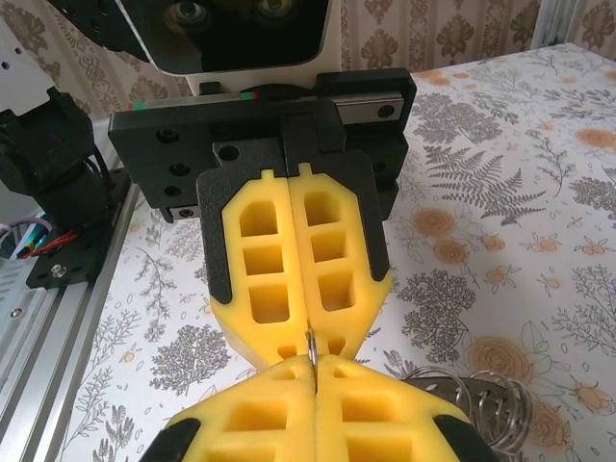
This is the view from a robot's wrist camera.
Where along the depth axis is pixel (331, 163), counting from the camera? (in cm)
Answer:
Approximately 11.4 cm.
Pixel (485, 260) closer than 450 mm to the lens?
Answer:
Yes.
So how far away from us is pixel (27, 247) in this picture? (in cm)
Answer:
Approximately 41.9 cm.
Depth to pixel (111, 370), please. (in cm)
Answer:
Approximately 29.5 cm.
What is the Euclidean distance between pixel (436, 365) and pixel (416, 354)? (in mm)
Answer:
Approximately 15 mm.
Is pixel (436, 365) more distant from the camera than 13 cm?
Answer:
Yes.
